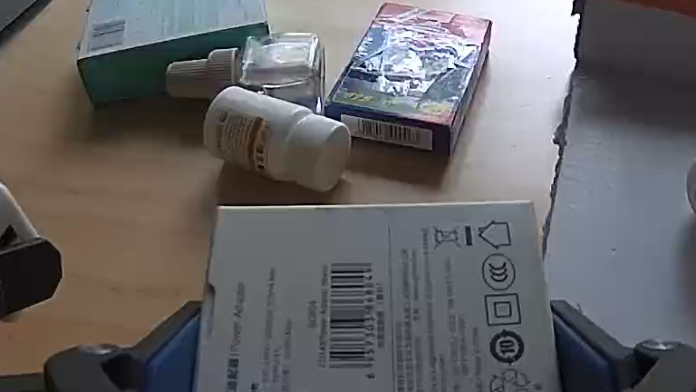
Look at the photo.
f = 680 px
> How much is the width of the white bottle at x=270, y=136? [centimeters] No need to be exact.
3 cm
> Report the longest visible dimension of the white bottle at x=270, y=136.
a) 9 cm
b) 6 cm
b
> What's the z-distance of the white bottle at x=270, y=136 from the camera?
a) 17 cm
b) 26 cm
b
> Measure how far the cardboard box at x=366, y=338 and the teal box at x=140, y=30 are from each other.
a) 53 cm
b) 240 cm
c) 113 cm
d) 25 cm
d
